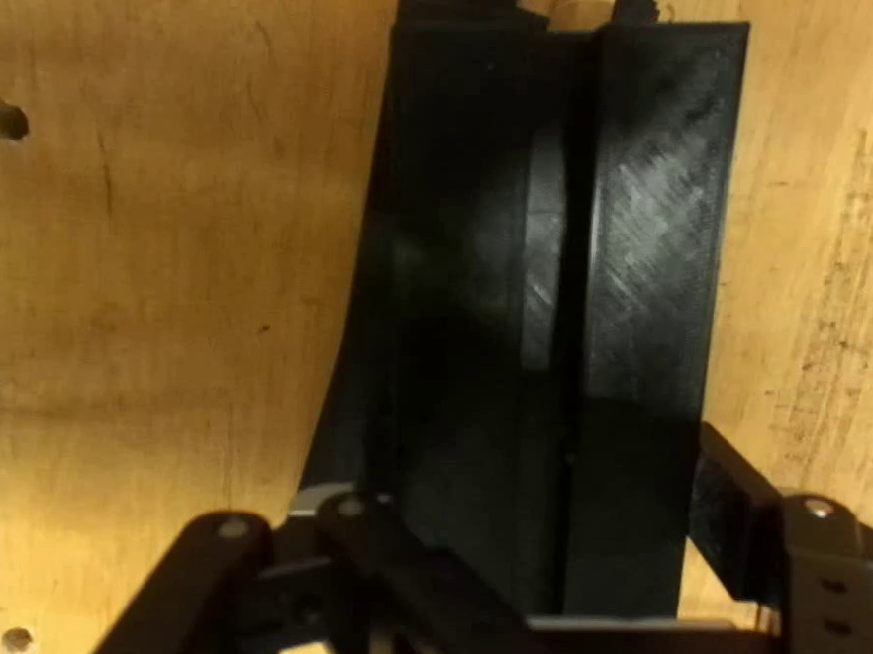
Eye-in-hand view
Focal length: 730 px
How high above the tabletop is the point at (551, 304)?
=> approx. 2.4 in
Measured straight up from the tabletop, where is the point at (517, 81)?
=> approx. 2.4 in
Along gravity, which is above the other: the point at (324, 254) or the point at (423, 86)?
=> the point at (423, 86)
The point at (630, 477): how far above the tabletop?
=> approx. 2.6 in
